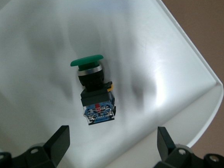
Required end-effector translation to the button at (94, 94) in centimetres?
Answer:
Go 2.4 centimetres left, 3.7 centimetres up and 1.1 centimetres forward.
